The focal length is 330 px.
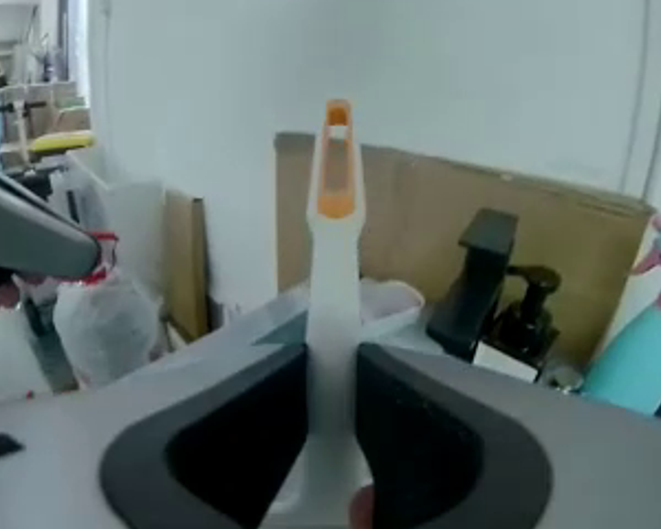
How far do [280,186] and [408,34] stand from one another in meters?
0.378

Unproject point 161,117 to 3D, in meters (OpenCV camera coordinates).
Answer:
(-0.555, -0.452, 0.943)

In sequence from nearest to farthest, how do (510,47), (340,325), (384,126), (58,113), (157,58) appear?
(340,325) → (510,47) → (384,126) → (157,58) → (58,113)

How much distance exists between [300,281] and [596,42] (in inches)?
25.08

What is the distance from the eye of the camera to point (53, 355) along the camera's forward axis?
1012 mm

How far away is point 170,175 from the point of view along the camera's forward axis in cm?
100.5

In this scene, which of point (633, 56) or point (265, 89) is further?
point (265, 89)

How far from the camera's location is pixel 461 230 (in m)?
0.422

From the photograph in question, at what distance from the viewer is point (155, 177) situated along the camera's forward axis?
3.614 ft

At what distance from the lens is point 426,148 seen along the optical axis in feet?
1.431

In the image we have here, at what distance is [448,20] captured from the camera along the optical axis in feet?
1.127

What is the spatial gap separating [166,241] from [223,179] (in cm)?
42.0

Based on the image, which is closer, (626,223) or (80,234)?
(80,234)

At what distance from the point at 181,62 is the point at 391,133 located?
2.314 ft

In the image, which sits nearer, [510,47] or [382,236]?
[510,47]

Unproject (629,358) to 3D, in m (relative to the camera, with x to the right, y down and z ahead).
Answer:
(0.277, 0.103, 0.254)

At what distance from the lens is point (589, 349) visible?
353 mm

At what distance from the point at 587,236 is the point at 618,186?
0.071 metres

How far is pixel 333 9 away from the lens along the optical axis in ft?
1.438

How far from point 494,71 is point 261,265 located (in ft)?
2.139

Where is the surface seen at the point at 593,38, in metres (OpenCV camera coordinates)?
(0.296, -0.235, 0.251)

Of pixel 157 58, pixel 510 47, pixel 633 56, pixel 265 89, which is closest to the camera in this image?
pixel 633 56

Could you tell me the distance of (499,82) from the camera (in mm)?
340
